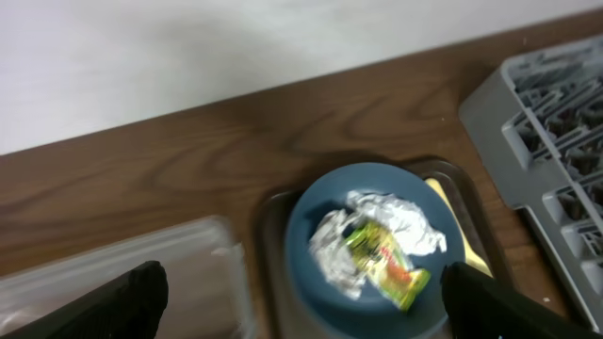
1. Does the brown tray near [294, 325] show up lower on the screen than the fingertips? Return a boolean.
True.
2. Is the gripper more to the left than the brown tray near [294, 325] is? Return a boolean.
false
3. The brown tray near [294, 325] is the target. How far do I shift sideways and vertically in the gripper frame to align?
Move 1 centimeter left and 25 centimeters down.
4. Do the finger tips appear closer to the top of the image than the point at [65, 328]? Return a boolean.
True.
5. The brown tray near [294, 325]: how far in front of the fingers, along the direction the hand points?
About 17 centimeters, forward only.
